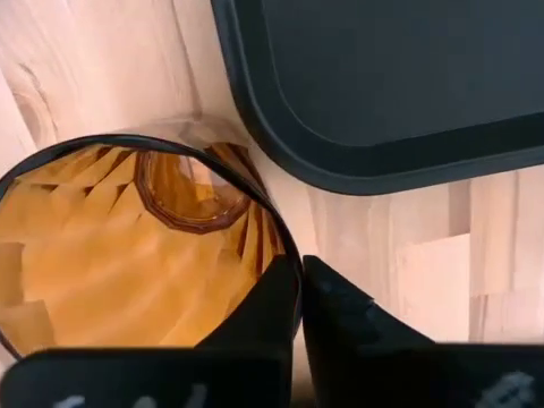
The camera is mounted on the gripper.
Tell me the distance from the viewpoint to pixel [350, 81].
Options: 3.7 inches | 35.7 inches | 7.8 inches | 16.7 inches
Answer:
7.8 inches
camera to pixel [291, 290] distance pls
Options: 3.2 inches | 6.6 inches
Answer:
3.2 inches
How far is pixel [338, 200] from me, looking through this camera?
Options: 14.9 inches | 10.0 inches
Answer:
10.0 inches
